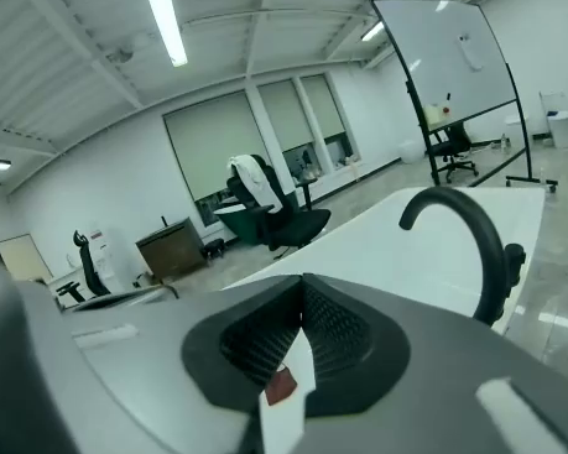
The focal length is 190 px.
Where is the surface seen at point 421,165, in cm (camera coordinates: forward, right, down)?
(304.2, 275.6, -113.9)

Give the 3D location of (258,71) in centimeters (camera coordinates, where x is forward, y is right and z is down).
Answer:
(265.3, -54.5, -275.6)

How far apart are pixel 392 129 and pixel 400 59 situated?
13.147 feet

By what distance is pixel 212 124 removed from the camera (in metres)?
2.997

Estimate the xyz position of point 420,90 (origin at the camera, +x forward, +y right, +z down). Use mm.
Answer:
(701, 756, -725)

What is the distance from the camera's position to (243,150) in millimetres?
3255

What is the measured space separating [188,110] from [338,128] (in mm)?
3121

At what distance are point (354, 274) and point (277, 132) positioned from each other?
3231 millimetres

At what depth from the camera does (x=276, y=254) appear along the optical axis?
2447 millimetres

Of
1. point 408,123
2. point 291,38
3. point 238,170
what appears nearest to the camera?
point 238,170

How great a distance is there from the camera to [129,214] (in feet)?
9.590

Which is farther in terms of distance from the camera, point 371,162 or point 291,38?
point 371,162

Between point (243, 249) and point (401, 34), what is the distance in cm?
309.6

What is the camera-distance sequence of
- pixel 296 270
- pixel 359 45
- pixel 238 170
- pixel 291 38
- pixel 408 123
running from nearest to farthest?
pixel 296 270 < pixel 238 170 < pixel 291 38 < pixel 359 45 < pixel 408 123

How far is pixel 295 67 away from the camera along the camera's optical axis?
299.6cm

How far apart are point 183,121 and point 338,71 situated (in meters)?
3.481

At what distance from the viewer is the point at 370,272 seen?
36.34 inches

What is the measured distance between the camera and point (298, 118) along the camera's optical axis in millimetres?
3388

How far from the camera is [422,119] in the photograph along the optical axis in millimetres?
769

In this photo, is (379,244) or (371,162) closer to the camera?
(379,244)

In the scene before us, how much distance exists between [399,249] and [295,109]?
3.493 metres

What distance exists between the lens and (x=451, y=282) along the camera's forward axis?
748 mm

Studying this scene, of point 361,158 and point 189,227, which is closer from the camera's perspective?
point 189,227
